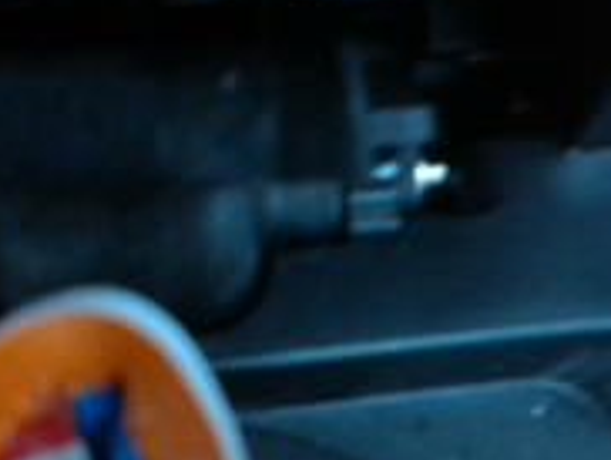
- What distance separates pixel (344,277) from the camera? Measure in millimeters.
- Around 89 mm.
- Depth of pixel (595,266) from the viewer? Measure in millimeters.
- Around 91 mm.
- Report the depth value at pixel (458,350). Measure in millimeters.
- Around 89 mm.
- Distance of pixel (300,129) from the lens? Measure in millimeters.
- Around 61 mm.
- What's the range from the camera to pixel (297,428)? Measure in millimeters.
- Around 92 mm.
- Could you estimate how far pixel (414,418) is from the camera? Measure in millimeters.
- Around 93 mm.
